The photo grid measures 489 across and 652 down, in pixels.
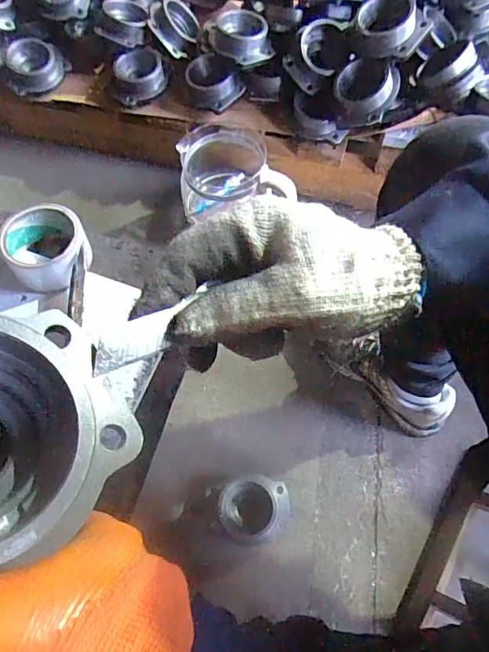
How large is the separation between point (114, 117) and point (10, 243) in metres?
0.463

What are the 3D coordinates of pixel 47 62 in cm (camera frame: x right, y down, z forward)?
(-35.6, -47.4, 84.2)

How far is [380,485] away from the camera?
693 millimetres

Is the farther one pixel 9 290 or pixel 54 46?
pixel 54 46

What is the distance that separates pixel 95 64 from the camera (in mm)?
891

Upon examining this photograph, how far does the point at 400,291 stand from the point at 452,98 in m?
0.679

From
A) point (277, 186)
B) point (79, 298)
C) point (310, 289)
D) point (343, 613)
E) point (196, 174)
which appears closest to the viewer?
point (310, 289)

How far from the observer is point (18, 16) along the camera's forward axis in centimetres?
86.3

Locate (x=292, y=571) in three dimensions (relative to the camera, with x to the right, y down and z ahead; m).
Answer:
(0.069, 0.352, 0.631)

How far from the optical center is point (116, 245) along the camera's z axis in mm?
551

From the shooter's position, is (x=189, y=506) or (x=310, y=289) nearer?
(x=310, y=289)

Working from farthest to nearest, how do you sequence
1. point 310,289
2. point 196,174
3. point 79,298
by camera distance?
point 196,174
point 79,298
point 310,289

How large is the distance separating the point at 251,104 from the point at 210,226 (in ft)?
2.342

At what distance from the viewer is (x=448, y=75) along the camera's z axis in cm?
72.2

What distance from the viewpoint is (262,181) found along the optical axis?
0.751m

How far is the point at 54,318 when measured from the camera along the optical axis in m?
0.193

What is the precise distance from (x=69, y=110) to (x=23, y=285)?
1.687ft

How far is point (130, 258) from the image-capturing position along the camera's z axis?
543mm

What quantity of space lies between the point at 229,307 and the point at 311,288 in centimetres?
3.7

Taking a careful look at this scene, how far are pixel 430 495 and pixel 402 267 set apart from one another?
581mm

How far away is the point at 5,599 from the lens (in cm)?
12.8

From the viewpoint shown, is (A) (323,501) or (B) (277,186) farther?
(B) (277,186)

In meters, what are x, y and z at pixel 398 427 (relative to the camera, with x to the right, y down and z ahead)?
(0.247, 0.164, 0.729)
